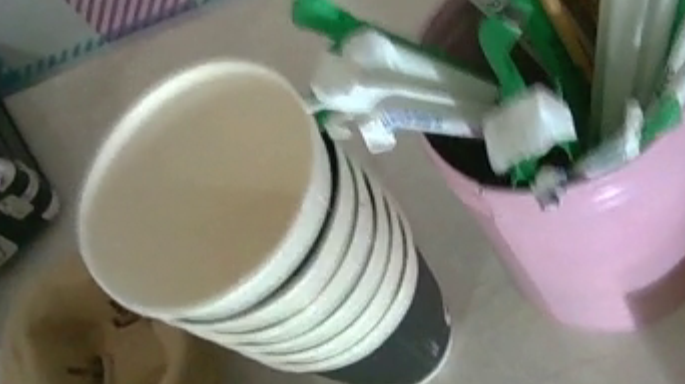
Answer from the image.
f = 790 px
What's the minimum gripper opening that fits around the paper cup at (x=203, y=205) in m? 0.085 m.
i need the depth for the paper cup at (x=203, y=205)
Give it in m. 0.259 m.
